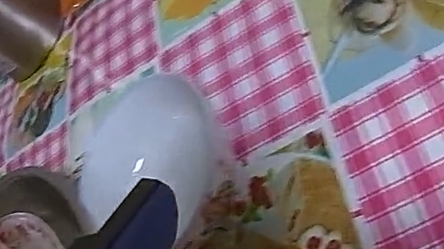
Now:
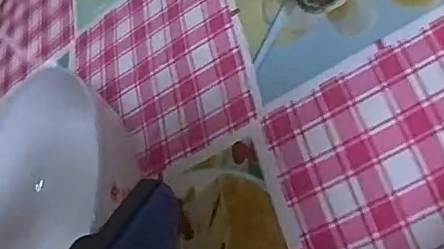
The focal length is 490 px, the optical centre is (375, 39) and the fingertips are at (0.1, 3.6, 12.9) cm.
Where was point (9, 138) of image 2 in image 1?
[113, 128]
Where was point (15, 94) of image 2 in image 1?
[107, 97]
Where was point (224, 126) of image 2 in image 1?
[299, 120]
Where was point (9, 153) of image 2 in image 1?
[113, 141]
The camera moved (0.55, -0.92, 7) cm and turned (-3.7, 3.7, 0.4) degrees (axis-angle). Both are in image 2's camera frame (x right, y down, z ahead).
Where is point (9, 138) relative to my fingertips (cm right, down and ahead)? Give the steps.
Match in image 1: (113, 128)
Lens distortion: too large to triangulate
Depth by eye ≈ 19.6 cm
Right of the camera ≈ -18.7 cm
Down from the camera ≈ 5.1 cm
From the fingertips = (right, down, depth) - fingertips = (-18.7, 5.1, 19.6) - (0.1, 3.6, 12.9) = (-18.8, 1.5, 6.7) cm
Between the fingers? no
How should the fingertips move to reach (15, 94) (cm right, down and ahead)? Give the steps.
Match in image 1: (107, 97)
Lens distortion: too large to triangulate
Depth by eye ≈ 19.8 cm
Right of the camera ≈ -18.2 cm
Down from the camera ≈ 2.7 cm
From the fingertips = (right, down, depth) - fingertips = (-18.2, 2.7, 19.8) - (0.1, 3.6, 12.9) = (-18.3, -0.9, 6.9) cm
Between the fingers? no
